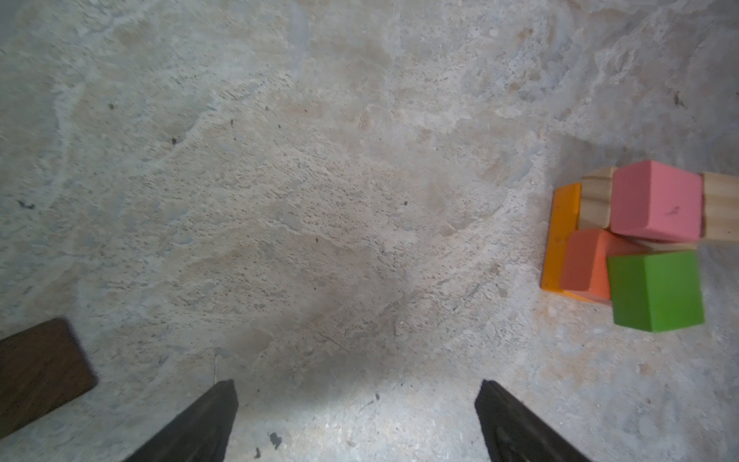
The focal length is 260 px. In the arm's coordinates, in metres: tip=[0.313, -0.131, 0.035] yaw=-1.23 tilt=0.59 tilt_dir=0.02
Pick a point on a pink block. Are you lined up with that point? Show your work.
Pink block: at (658, 193)
Where the gripper would land: (341, 365)
Gap right in the image ≈ 0.131 m
Gap up in the image ≈ 0.073 m
Image right, in the arm's axes = (cos(yaw), sin(yaw)) = (cos(-1.23), sin(-1.23)) = (0.334, -0.942)
Image up, in the arm's axes = (-sin(yaw), cos(yaw)) = (0.942, 0.334)
Move = gap right × image right + gap up × image up = 0.131 × (0.334, -0.942) + 0.073 × (0.942, 0.334) = (0.113, -0.099) m
Target = tip + move = (0.313, -0.131) + (0.113, -0.099) = (0.426, -0.230) m
Length of the move = √(0.113² + (-0.099)²) = 0.150 m
Lined up (within 0.02 m)? 0.150 ≥ 0.02, so no
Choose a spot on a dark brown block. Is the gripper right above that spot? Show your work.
Dark brown block: at (55, 379)
Where the gripper would land: (341, 365)
Gap right in the image ≈ -0.111 m
Gap up in the image ≈ 0.004 m
Image right, in the arm's axes = (cos(yaw), sin(yaw)) = (cos(-1.23), sin(-1.23)) = (0.334, -0.942)
Image up, in the arm's axes = (-sin(yaw), cos(yaw)) = (0.942, 0.334)
Move = gap right × image right + gap up × image up = -0.111 × (0.334, -0.942) + 0.004 × (0.942, 0.334) = (-0.033, 0.106) m
Target = tip + move = (0.313, -0.131) + (-0.033, 0.106) = (0.280, -0.025) m
Length of the move = √((-0.033)² + 0.106²) = 0.111 m
Lined up (within 0.02 m)? 0.111 ≥ 0.02, so no
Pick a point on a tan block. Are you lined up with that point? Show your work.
Tan block: at (599, 180)
Where the gripper would land: (341, 365)
Gap right in the image ≈ 0.128 m
Gap up in the image ≈ 0.085 m
Image right, in the arm's axes = (cos(yaw), sin(yaw)) = (cos(-1.23), sin(-1.23)) = (0.334, -0.942)
Image up, in the arm's axes = (-sin(yaw), cos(yaw)) = (0.942, 0.334)
Move = gap right × image right + gap up × image up = 0.128 × (0.334, -0.942) + 0.085 × (0.942, 0.334) = (0.123, -0.092) m
Target = tip + move = (0.313, -0.131) + (0.123, -0.092) = (0.436, -0.223) m
Length of the move = √(0.123² + (-0.092)²) = 0.154 m
Lined up (within 0.02 m)? 0.154 ≥ 0.02, so no
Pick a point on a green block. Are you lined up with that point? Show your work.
Green block: at (655, 283)
Where the gripper would land: (341, 365)
Gap right in the image ≈ 0.127 m
Gap up in the image ≈ 0.038 m
Image right, in the arm's axes = (cos(yaw), sin(yaw)) = (cos(-1.23), sin(-1.23)) = (0.334, -0.942)
Image up, in the arm's axes = (-sin(yaw), cos(yaw)) = (0.942, 0.334)
Move = gap right × image right + gap up × image up = 0.127 × (0.334, -0.942) + 0.038 × (0.942, 0.334) = (0.078, -0.107) m
Target = tip + move = (0.313, -0.131) + (0.078, -0.107) = (0.391, -0.238) m
Length of the move = √(0.078² + (-0.107)²) = 0.132 m
Lined up (within 0.02 m)? 0.132 ≥ 0.02, so no
